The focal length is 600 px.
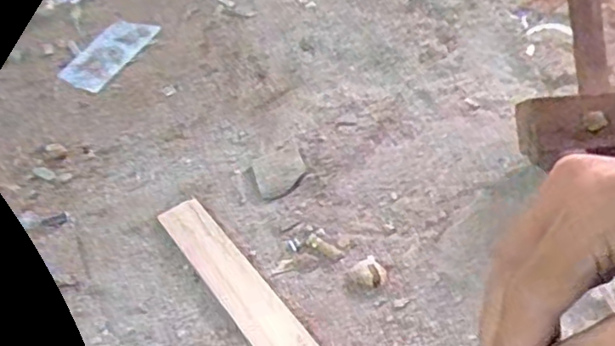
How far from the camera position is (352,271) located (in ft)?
1.56

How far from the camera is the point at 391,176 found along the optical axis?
0.56 metres

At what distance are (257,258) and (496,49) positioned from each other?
1.269 ft

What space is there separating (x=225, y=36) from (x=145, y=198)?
294mm

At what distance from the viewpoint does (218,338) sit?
0.44 m

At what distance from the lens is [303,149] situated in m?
0.59

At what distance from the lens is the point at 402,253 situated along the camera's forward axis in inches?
19.18

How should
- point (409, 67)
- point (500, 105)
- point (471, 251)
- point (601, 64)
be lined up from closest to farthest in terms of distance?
point (471, 251) < point (601, 64) < point (500, 105) < point (409, 67)

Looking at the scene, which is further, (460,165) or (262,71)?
(262,71)

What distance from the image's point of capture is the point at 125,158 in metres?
0.61

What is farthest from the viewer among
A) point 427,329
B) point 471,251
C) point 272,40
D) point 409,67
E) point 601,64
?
point 272,40

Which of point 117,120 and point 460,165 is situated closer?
point 460,165

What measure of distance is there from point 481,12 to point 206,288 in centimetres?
48.9

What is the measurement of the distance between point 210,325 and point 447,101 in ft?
1.14

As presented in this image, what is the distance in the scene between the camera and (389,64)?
0.70m

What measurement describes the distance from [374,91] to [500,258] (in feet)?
1.48

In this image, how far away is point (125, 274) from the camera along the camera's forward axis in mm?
498

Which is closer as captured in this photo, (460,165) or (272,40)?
(460,165)

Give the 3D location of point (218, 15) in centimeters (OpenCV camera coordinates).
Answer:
(-11.9, -21.1, 80.5)

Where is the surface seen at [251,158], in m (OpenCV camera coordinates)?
(-0.056, -0.015, 0.591)

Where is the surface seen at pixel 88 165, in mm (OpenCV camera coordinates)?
(-220, -7, 605)

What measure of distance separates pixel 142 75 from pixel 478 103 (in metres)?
0.39

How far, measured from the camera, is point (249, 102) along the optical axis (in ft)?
2.18
